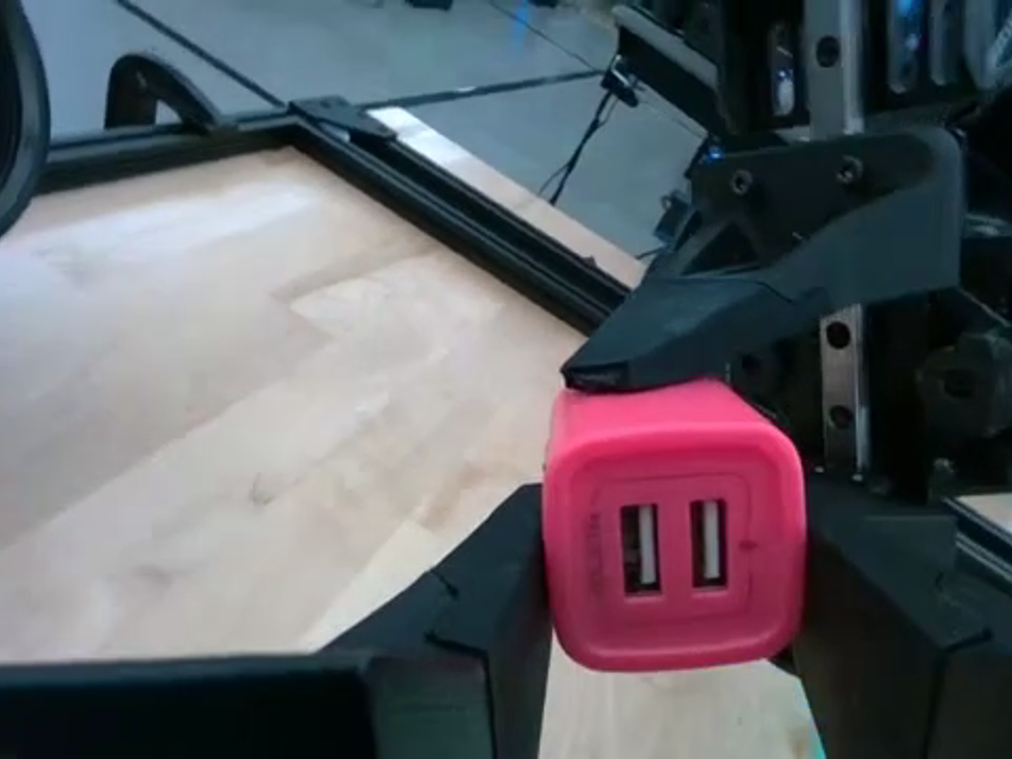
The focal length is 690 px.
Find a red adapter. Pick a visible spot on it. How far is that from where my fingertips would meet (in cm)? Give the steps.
Where the fingertips would meet: at (659, 506), depth ≈ 11.0 cm
Red adapter: at (671, 475), depth ≈ 8.4 cm
Ahead = object depth − fingertip depth = 8.4 − 11.0 = -2.6 cm
Right of the fingertips ≈ -0.1 cm
Down from the fingertips ≈ -0.8 cm
Total distance = √(ahead² + right² + down²) = √((-2.6)² + (-0.1)² + (-0.8)²) = 2.7 cm
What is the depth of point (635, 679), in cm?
29.9
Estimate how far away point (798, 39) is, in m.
0.15
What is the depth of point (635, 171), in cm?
347.3
